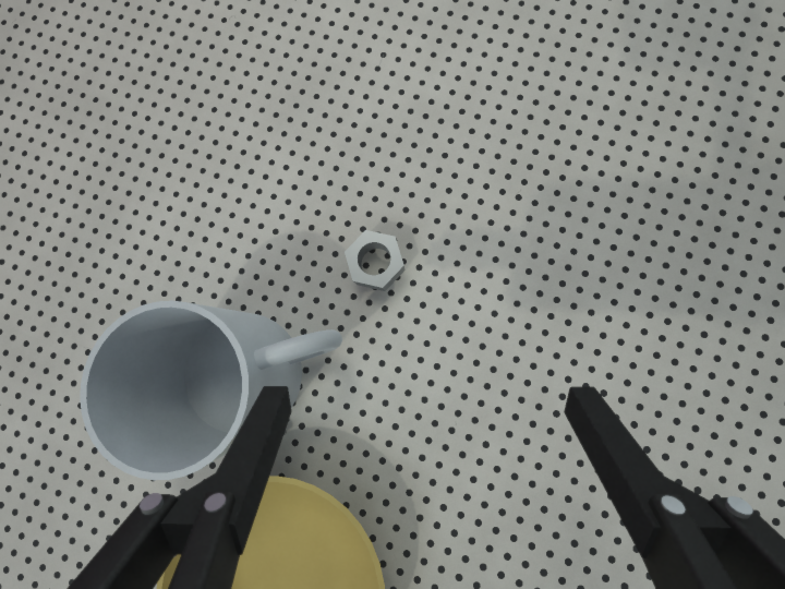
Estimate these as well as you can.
Checking alignment with the mug: does the arm go left or right?
[A] left [B] right
=> A
If the gripper were to line up with the bowl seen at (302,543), would it shift left or right?
[A] left [B] right
=> A
quick check: the nut left or right of the tool tip
[A] right [B] left
=> B
Estimate the sideways and vertical offset of point (119,16) from the gripper's line of sight.
[A] right by 0.215 m; down by 0.147 m [B] right by 0.215 m; up by 0.147 m [C] left by 0.215 m; up by 0.147 m [D] left by 0.215 m; down by 0.147 m
=> C
